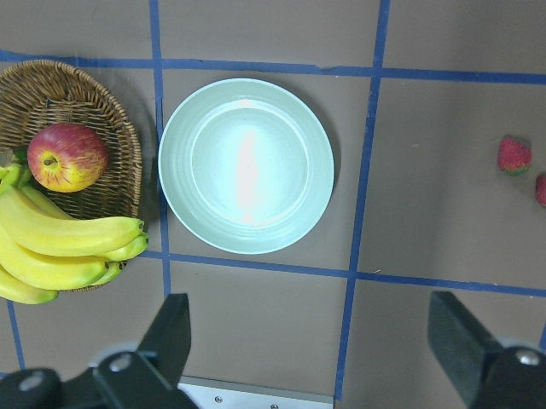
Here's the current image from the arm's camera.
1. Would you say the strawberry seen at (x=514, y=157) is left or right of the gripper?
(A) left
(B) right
B
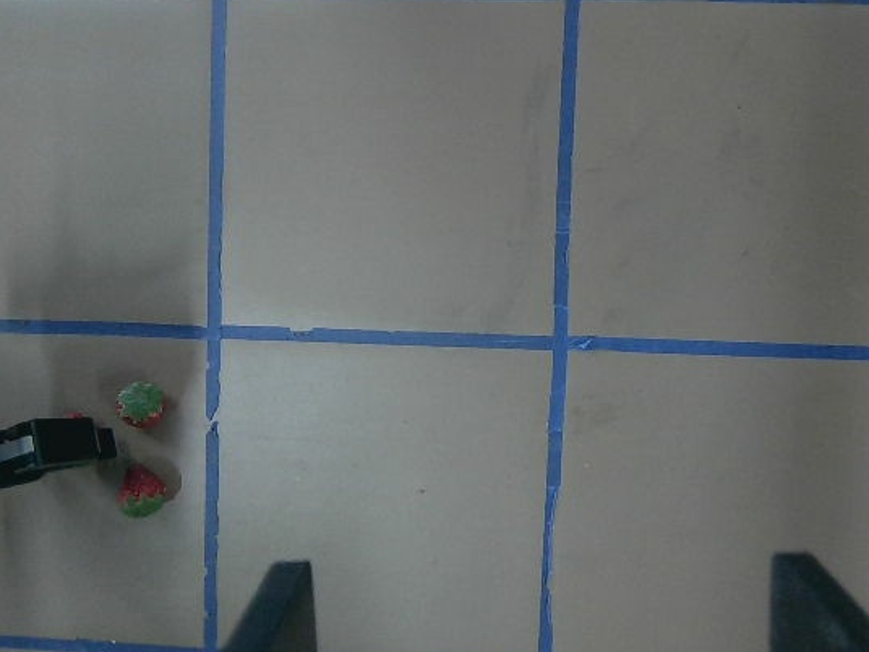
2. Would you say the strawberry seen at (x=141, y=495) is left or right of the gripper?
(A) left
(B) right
A
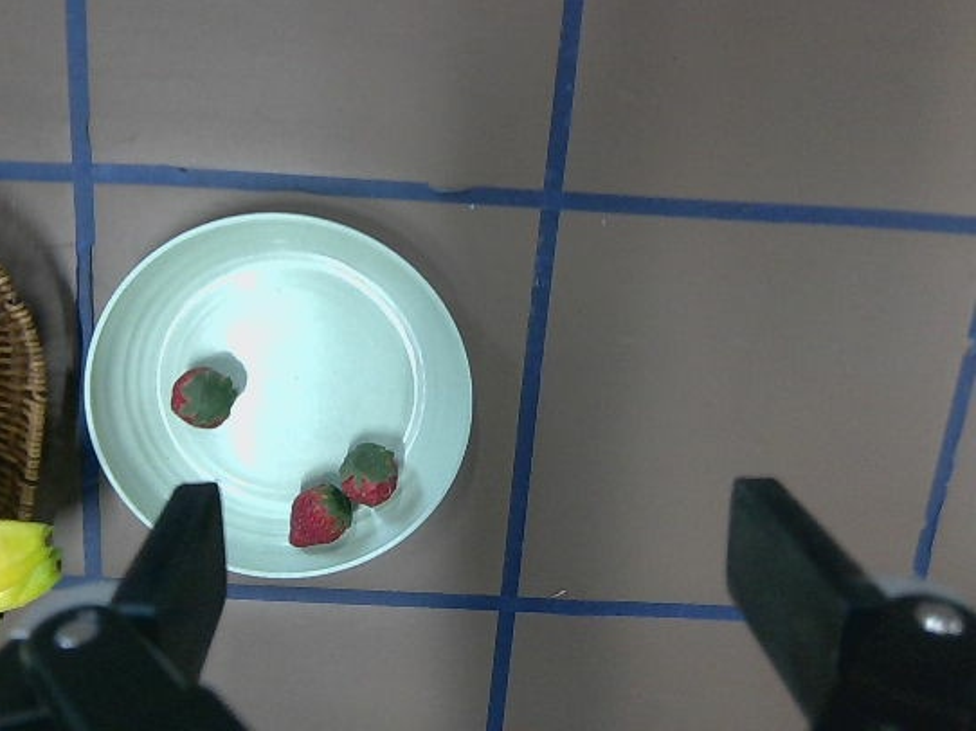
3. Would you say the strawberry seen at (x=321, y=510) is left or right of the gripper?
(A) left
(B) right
A
